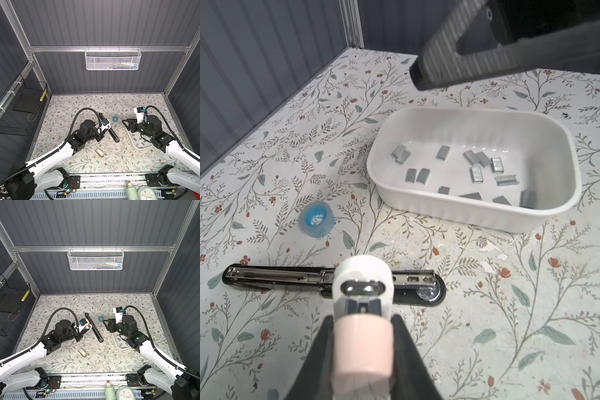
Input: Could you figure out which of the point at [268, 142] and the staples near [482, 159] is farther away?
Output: The point at [268, 142] is more distant.
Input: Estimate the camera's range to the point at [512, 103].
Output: Somewhere near 46.8 centimetres.
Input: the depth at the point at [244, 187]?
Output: Maybe 38.6 centimetres.
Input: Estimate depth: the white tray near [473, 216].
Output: I'd say 30.3 centimetres.
